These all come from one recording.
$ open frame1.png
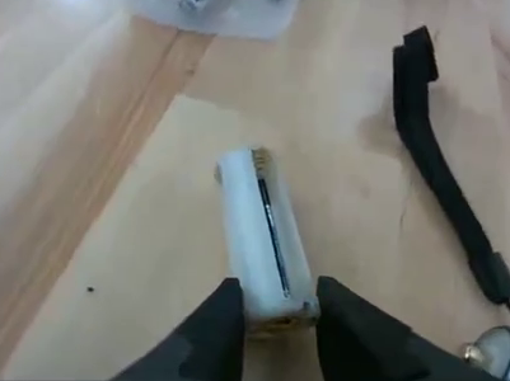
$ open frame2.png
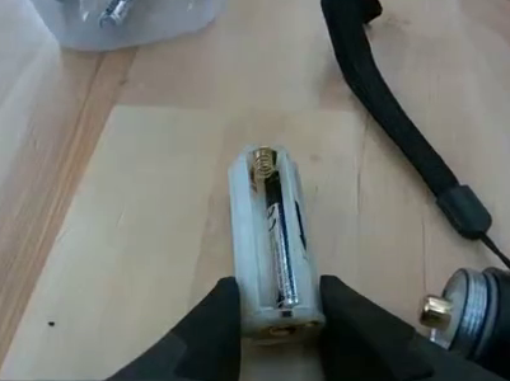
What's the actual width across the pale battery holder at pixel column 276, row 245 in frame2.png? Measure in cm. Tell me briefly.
Around 1.9cm, I'd say.
